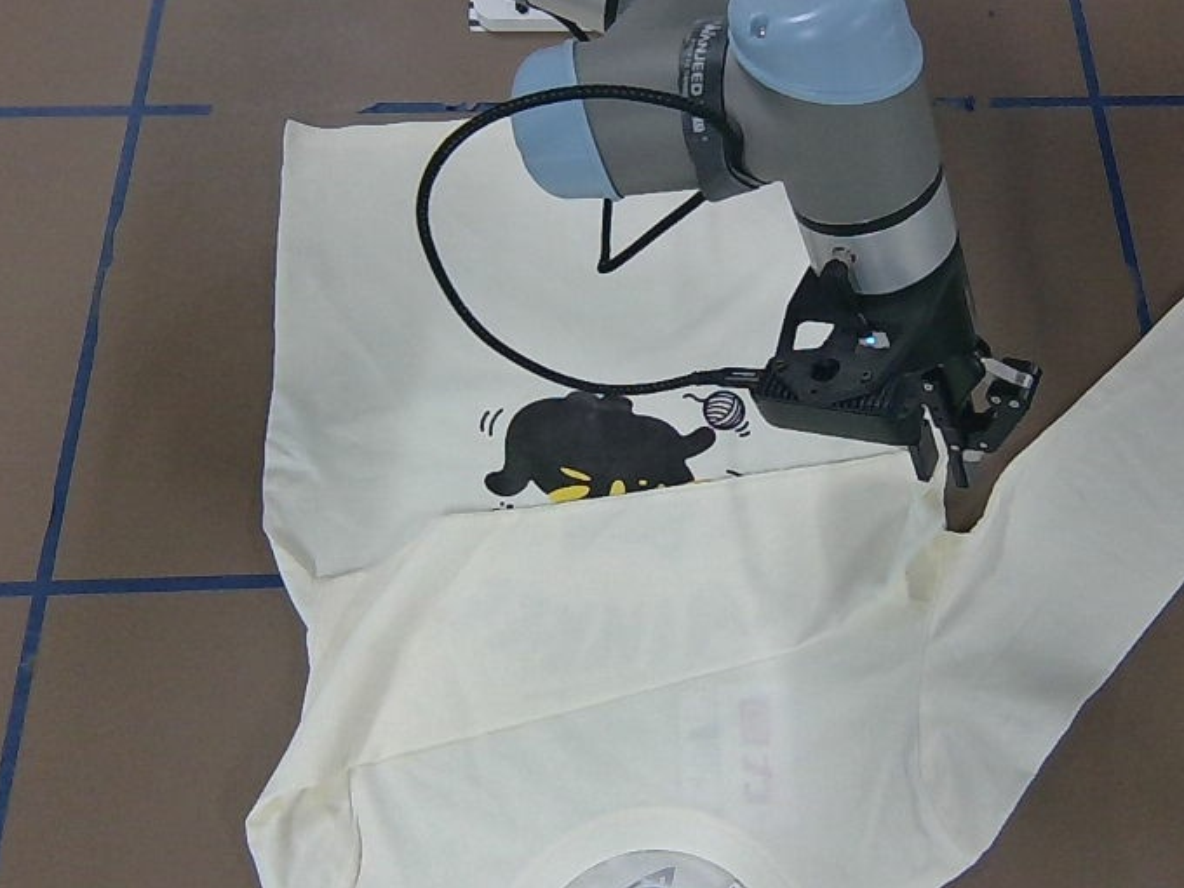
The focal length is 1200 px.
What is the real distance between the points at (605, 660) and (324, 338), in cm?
32.2
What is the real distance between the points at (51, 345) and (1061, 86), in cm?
82.7
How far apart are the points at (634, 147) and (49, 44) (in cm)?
70.5
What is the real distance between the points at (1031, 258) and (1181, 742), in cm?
38.3
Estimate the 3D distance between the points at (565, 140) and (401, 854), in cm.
46.0
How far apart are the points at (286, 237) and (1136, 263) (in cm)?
66.6
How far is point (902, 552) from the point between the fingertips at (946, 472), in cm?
10.3
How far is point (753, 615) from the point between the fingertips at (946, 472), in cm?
17.4
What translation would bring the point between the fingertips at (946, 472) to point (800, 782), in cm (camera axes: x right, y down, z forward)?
-8.7, 20.2, 3.8
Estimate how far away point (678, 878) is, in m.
0.741
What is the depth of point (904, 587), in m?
0.832
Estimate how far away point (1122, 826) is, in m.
0.777
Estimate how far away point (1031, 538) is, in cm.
84.7
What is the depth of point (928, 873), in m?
0.753
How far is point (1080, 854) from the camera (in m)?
0.770
